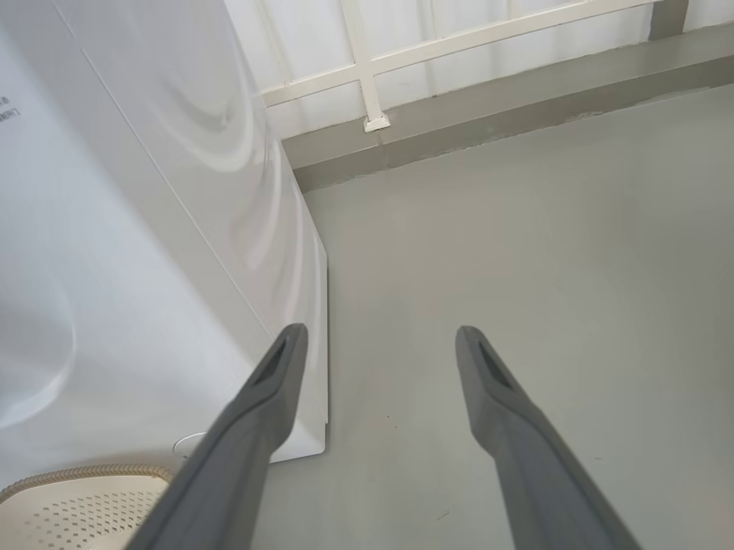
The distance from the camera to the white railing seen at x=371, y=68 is 0.938 metres.
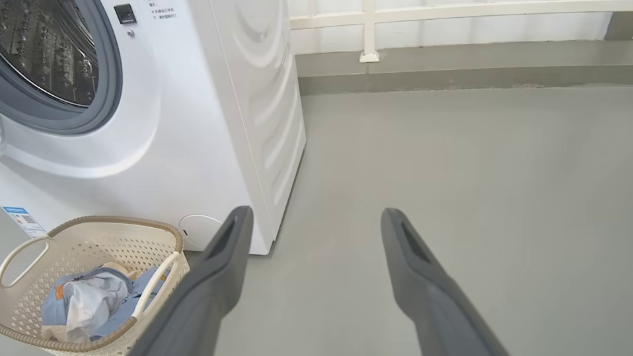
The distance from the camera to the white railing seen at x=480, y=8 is 1.015 metres.
